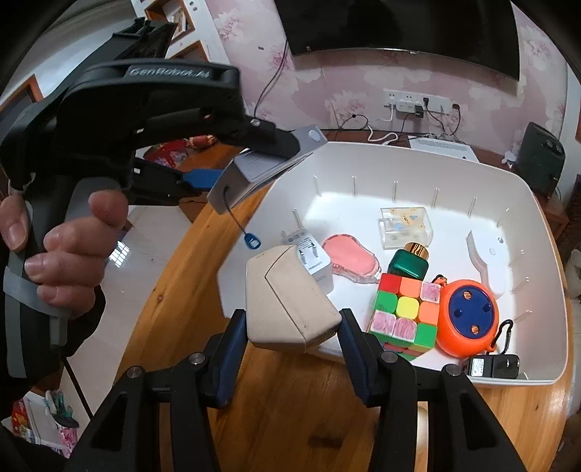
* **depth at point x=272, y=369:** 7.9 inches.
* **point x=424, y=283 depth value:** 6.3 inches.
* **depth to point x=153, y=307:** 11.1 inches.
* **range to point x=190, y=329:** 9.8 inches.
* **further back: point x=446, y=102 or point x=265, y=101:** Point x=265, y=101.
